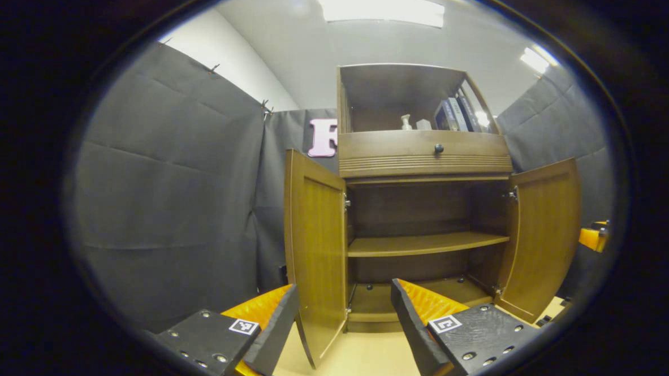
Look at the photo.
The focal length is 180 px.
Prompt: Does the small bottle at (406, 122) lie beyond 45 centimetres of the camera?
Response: Yes.

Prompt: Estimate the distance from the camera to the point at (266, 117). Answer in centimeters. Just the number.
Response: 128.7

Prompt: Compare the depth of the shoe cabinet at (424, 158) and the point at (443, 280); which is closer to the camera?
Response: shoe cabinet at (424, 158)

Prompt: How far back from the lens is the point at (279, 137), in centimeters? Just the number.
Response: 123.8

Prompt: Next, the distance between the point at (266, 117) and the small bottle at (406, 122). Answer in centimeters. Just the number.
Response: 108.4

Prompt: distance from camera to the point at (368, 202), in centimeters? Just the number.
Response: 79.6

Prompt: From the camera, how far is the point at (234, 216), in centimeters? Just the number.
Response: 83.4

